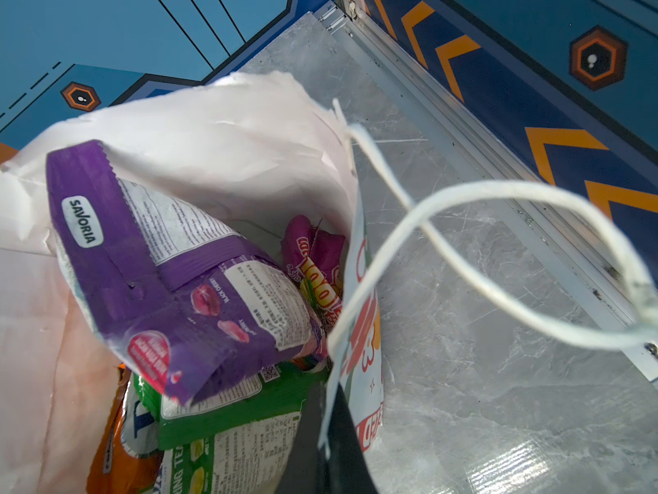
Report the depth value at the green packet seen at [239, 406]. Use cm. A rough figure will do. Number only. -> 18
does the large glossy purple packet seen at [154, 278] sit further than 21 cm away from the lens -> nope
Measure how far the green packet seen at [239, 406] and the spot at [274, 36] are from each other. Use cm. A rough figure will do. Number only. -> 55
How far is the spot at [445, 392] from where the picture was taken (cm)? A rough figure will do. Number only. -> 29
